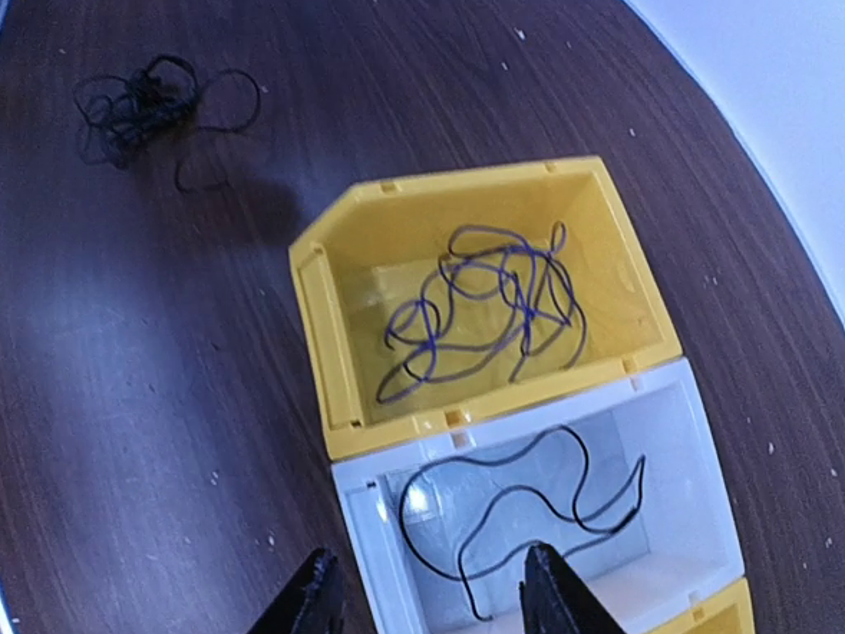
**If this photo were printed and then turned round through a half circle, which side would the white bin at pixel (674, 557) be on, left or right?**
left

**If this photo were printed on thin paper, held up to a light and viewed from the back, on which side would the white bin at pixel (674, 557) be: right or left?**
left

